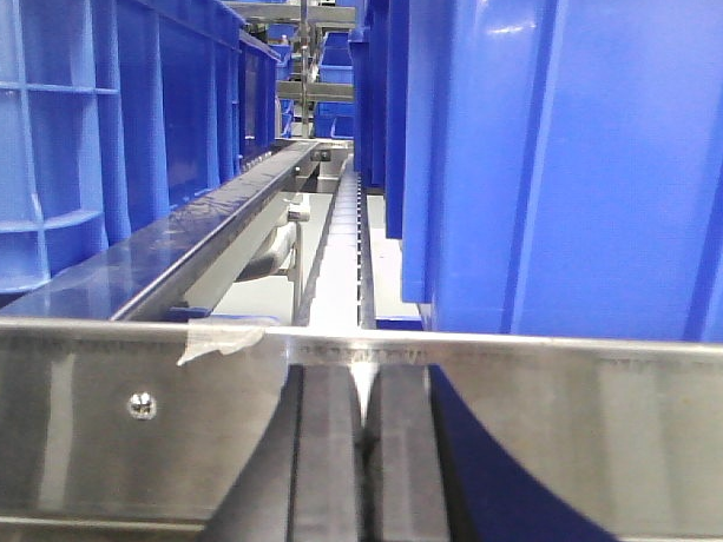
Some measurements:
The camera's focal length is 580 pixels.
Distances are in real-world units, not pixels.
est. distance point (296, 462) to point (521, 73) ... 15.1 cm
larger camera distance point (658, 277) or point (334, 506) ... Point (658, 277)
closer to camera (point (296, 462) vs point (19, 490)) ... Point (296, 462)
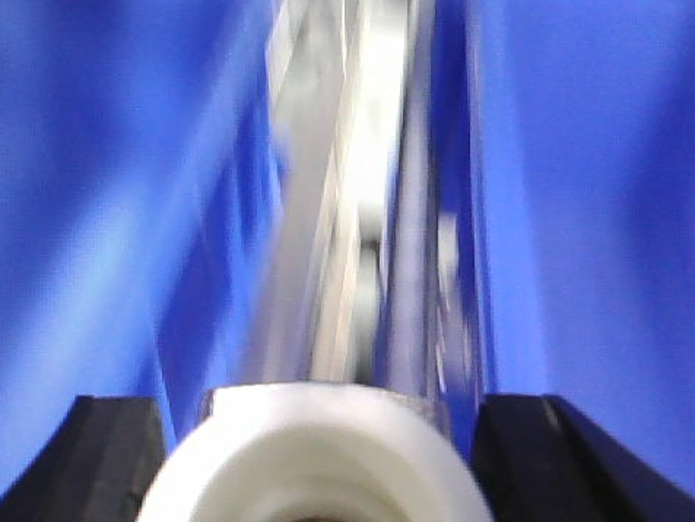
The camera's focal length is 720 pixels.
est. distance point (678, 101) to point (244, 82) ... 26.4 cm
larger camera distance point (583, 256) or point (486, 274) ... Point (583, 256)
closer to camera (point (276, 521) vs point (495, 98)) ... Point (276, 521)
